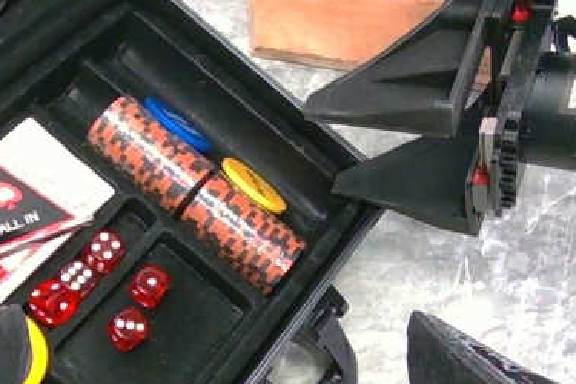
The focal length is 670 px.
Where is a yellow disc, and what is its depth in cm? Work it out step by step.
Position in the image: (244, 177)
Endpoints: (223, 161), (283, 209)
Apparent size = √((283 - 223)² + (209 - 161)²) = 77 px
Actual size ≈ 4.6 cm
Distance from the camera = focal length · actual size / apparent size = 670 · 4.6 / 77 = 40.0 cm
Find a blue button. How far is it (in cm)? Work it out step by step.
Position in the image: (177, 123)
Endpoints: (145, 100), (210, 148)
Apparent size = √((210 - 145)² + (148 - 100)²) = 81 px
Actual size ≈ 4.8 cm
Distance from the camera = focal length · actual size / apparent size = 670 · 4.8 / 81 = 39.7 cm
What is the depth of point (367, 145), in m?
0.480
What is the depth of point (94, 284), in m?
0.360
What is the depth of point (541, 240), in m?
0.498
